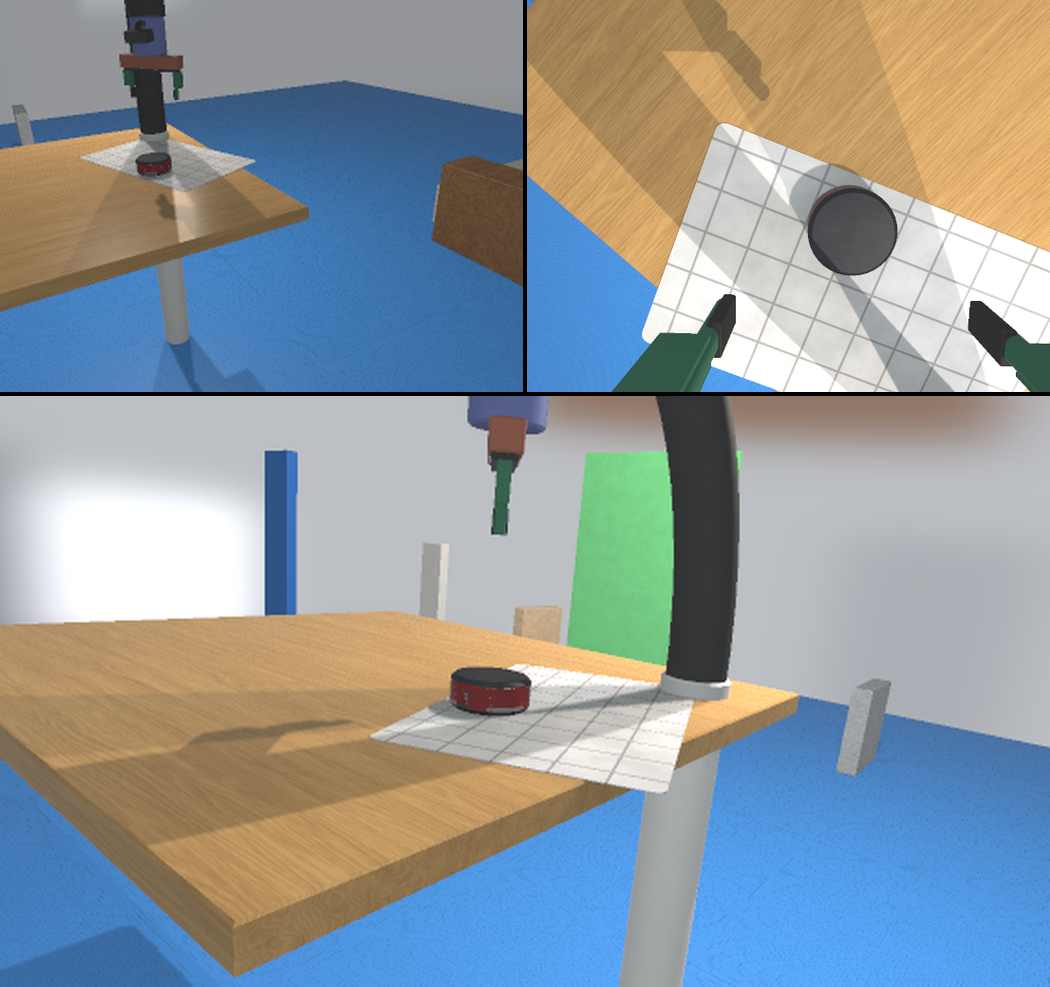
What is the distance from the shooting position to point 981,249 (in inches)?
12.03

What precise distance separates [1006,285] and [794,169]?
257 millimetres

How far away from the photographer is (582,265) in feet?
3.855

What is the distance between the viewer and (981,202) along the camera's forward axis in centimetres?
29.9

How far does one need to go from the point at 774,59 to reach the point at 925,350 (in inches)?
13.74

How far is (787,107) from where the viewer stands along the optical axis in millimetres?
296

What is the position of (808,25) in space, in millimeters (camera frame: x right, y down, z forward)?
(20, -168, 283)

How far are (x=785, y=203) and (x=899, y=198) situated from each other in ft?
0.392

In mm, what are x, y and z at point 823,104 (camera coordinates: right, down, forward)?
(36, -92, 293)

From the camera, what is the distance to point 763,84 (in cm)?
29.4

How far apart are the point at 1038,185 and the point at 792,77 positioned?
277 mm

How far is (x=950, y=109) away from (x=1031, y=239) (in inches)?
6.45

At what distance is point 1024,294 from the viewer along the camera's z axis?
31.0 cm

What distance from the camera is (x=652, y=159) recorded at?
0.311 metres

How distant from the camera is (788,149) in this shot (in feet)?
0.987

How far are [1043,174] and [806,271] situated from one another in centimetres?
26.6

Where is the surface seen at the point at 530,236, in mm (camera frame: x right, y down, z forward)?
(-964, 147, 1168)

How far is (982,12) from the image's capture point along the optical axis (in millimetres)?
272
